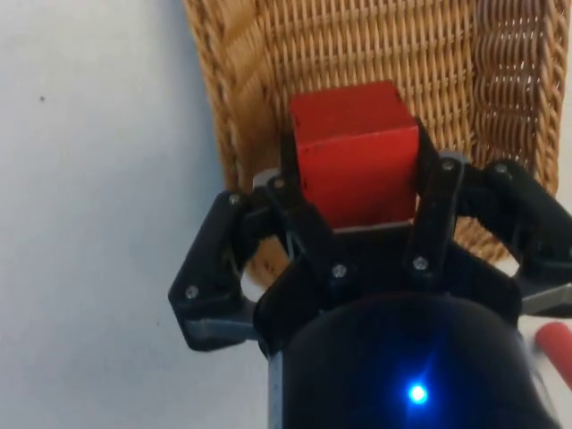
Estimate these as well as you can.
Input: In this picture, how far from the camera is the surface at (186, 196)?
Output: about 38.1 centimeters
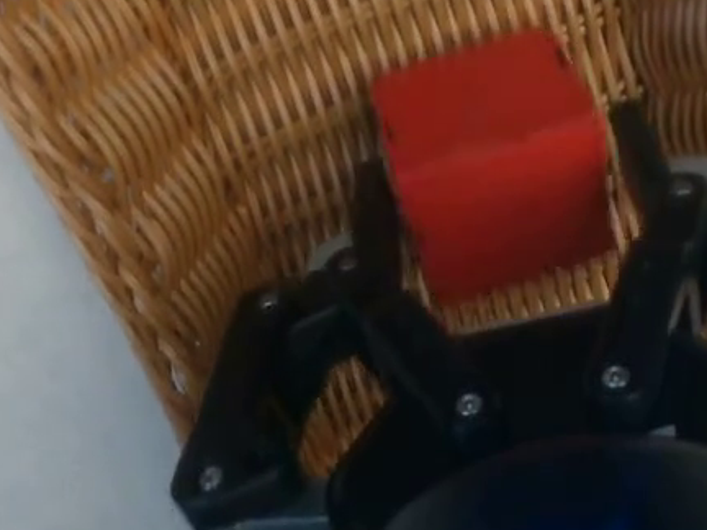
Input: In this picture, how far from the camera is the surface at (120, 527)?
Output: about 37.5 centimeters
